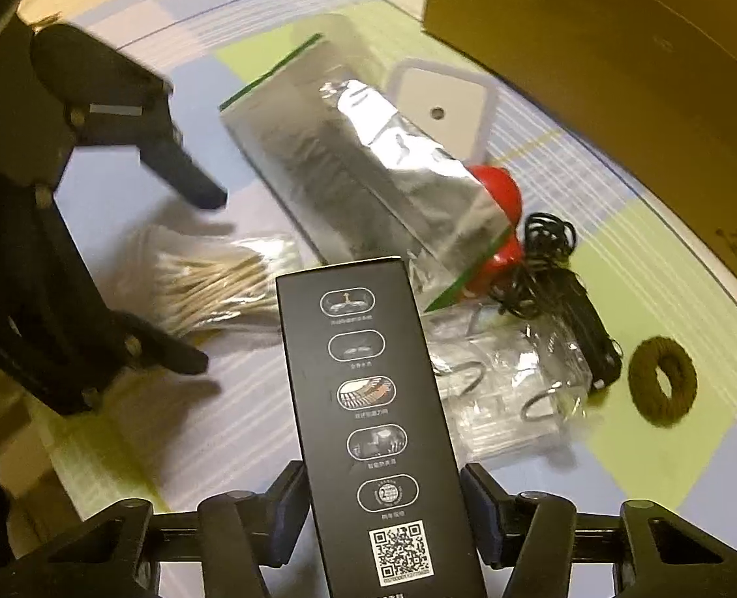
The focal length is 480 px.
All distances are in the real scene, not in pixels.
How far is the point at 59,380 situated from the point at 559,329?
0.660 feet

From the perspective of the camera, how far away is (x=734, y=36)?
0.312 m

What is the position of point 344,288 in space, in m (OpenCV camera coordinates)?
(-0.007, -0.003, 0.137)

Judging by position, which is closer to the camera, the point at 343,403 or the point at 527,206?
the point at 343,403

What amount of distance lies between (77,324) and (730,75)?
13.15 inches

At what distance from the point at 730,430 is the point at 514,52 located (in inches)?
11.58

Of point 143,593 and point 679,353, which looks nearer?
point 143,593

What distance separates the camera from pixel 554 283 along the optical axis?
218 mm

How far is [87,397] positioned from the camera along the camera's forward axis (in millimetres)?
144

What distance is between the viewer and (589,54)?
27.1cm

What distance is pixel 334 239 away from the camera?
0.232 m

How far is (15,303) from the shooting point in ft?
0.395

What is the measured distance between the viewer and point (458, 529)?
0.108 meters

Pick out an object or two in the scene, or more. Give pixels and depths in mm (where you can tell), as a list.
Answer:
- brown ring [664,383]
- clear plastic pack [511,389]
- long black box [371,402]: 122 mm
- black cable [557,272]

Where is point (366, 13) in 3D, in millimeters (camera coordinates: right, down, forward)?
(-4, -252, 377)

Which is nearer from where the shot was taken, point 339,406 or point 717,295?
point 339,406

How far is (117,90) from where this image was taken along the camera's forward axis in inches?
6.92

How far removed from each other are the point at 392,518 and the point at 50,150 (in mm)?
162
